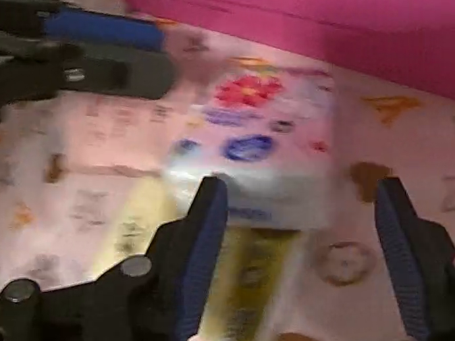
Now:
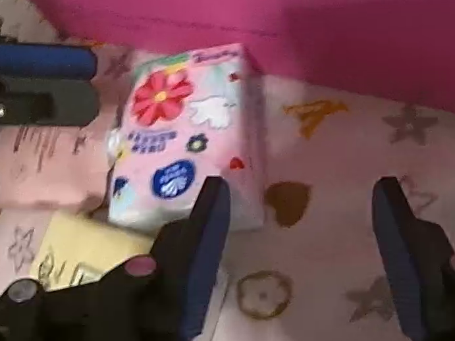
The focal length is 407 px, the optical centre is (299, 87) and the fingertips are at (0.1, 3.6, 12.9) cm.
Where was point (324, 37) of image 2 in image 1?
[401, 44]
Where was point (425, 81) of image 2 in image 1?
out of view
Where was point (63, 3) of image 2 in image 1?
out of view
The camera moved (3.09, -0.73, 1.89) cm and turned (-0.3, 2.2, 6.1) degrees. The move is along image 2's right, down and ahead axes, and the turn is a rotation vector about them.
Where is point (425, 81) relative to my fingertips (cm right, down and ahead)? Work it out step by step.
Same point in image 1: out of view, so can't triangulate
Estimated depth: about 14.7 cm
Right of the camera: about 4.7 cm
Down from the camera: about -0.2 cm
From the fingertips = (right, down, depth) - fingertips = (4.7, -0.2, 14.7) - (0.1, 3.6, 12.9) = (4.6, -3.8, 1.8) cm
Between the fingers? no
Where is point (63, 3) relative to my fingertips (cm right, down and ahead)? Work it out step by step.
Same point in image 1: out of view, so can't triangulate
Estimated depth: about 20.4 cm
Right of the camera: about -13.7 cm
Down from the camera: about -4.9 cm
From the fingertips = (right, down, depth) - fingertips = (-13.7, -4.9, 20.4) - (0.1, 3.6, 12.9) = (-13.8, -8.5, 7.5) cm
Between the fingers? no
